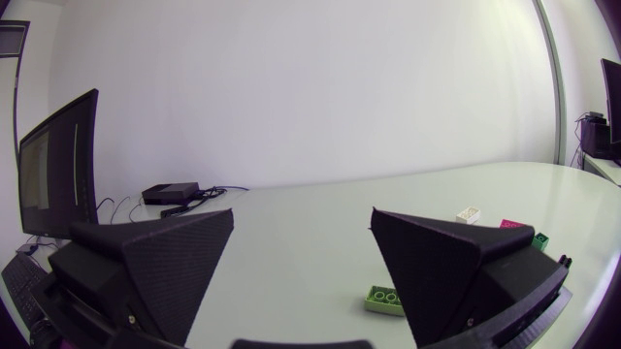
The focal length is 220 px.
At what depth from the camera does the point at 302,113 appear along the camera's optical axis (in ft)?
2.520

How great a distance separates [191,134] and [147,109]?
0.281 m

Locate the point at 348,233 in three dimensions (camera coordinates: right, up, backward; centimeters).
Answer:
(10.3, -15.9, -44.0)

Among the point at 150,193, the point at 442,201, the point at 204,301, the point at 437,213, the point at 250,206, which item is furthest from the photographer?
the point at 150,193

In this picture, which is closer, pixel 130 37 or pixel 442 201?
pixel 442 201

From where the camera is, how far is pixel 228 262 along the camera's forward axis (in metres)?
0.377

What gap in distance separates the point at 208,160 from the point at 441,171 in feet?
3.041

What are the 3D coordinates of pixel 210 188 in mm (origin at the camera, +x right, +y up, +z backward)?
(-345, -118, -792)

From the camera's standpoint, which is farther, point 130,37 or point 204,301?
point 130,37

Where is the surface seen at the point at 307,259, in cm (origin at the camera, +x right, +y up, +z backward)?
(1.3, -18.4, -37.0)

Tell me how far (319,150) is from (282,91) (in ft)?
0.818

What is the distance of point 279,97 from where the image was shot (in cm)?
76.2

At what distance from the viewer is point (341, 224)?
1.585 feet

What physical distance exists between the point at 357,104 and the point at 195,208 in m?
0.665

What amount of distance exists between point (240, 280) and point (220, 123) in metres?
0.619

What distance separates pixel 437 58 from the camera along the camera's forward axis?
0.672m

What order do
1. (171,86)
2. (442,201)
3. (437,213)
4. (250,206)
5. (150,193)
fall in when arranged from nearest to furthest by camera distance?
(437,213)
(442,201)
(250,206)
(150,193)
(171,86)

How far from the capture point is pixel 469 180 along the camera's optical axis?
57.8 cm

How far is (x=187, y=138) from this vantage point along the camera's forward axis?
0.819 m

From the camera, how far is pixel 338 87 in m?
0.738

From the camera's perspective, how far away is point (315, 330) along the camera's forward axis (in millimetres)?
211

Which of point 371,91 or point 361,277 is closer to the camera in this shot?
point 361,277

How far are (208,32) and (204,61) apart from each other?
0.412 feet
